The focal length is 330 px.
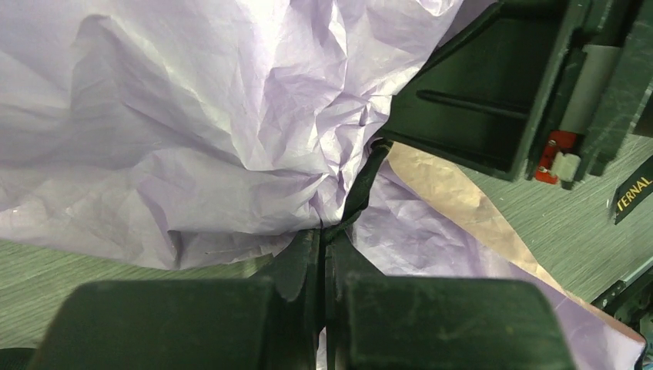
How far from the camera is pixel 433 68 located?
0.471ft

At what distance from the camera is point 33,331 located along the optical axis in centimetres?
13.8

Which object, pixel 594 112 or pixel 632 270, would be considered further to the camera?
pixel 632 270

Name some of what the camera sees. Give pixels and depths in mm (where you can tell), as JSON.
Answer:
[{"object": "black ribbon", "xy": [360, 185]}, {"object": "crumpled paper", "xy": [192, 116], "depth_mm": 103}]

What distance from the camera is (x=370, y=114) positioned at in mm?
115

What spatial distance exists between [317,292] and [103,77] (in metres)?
0.091

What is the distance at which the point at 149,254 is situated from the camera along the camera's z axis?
0.452 ft

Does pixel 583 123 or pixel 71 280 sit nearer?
pixel 583 123

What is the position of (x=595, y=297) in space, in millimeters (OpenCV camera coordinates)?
(276, 113, 337)

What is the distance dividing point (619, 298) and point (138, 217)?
0.453 metres

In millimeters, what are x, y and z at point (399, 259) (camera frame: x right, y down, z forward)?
(35, 35, 161)

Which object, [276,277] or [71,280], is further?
[71,280]

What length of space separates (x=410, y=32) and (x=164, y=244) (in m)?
0.122

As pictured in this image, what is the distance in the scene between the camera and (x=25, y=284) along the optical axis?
0.134 m

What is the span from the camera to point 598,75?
10.7 centimetres

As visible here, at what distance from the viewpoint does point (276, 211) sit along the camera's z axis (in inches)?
4.57

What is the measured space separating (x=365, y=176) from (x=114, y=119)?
9.4 cm

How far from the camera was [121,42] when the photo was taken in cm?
9.3
